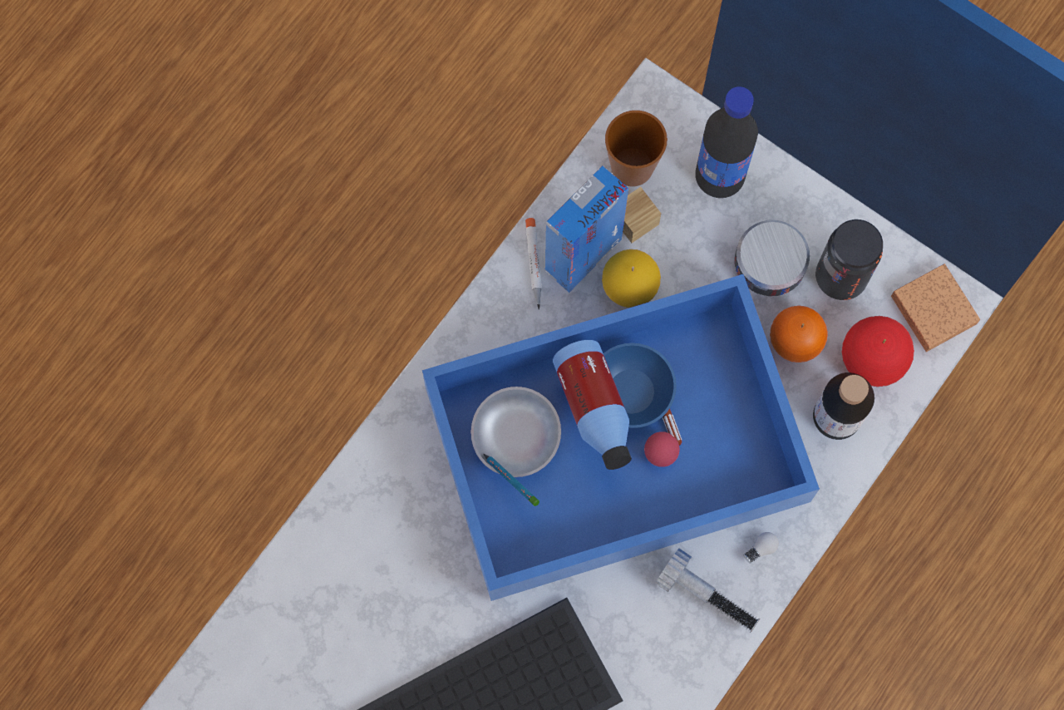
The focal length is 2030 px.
Query: How far is the box at (x=935, y=308) away from the bottle at (x=594, y=401)?
Result: 0.43 m
Query: Give me the depth of the bowl at (x=642, y=382).
Result: 2.33 m
Query: Let me know whether the marker at (x=534, y=258) is farther from the camera than 3.8 m.
Result: no
